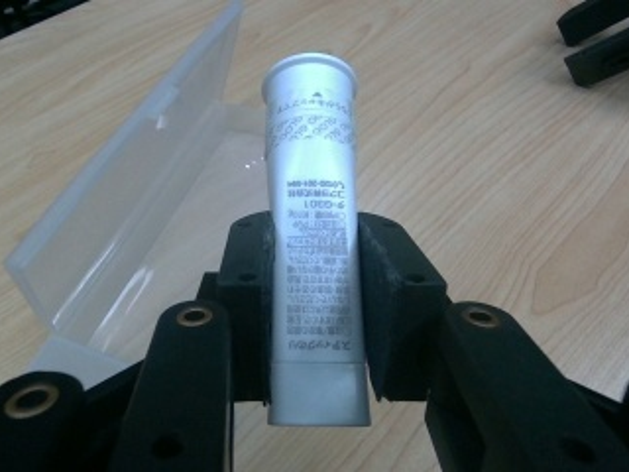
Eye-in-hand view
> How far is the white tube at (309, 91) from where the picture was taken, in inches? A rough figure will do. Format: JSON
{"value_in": 5}
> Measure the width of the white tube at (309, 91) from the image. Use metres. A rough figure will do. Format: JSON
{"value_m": 0.02}
